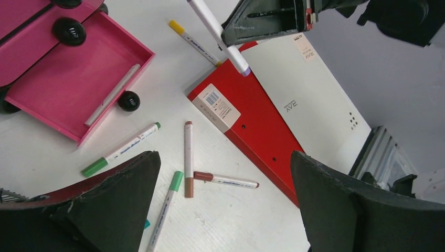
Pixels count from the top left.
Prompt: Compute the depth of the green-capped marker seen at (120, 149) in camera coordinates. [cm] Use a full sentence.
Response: The range from the camera to the green-capped marker seen at (120, 149) is 31 cm.

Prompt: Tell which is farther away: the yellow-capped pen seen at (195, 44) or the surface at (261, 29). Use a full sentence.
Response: Given the yellow-capped pen seen at (195, 44) and the surface at (261, 29), the farther one from the lens is the yellow-capped pen seen at (195, 44).

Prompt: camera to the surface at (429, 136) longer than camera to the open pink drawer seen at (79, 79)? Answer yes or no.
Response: Yes.

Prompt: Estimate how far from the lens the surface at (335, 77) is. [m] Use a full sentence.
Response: Along the camera's viewing axis, the surface at (335, 77) is 0.70 m out.

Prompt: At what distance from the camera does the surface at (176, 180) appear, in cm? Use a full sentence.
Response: Relative to the camera, the surface at (176, 180) sits at a depth of 34 cm.

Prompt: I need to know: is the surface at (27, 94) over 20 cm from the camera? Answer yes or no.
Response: Yes.

